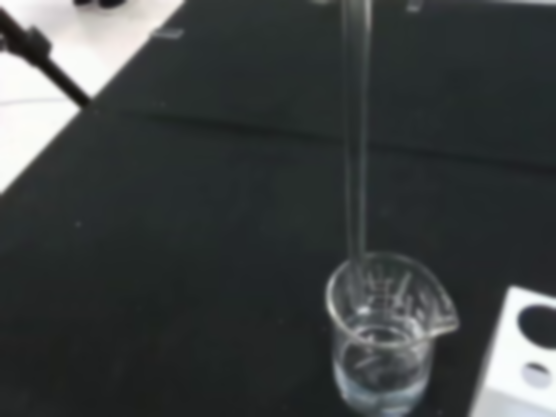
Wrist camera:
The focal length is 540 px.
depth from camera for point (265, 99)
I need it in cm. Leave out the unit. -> 64.0
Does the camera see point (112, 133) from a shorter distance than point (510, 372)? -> No
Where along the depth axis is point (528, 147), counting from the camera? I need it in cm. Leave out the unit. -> 53.9
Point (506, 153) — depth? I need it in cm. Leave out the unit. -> 53.7
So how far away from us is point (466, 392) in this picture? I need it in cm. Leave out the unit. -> 37.6
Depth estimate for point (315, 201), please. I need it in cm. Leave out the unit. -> 51.6
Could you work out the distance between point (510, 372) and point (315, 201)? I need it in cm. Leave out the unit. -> 25.8
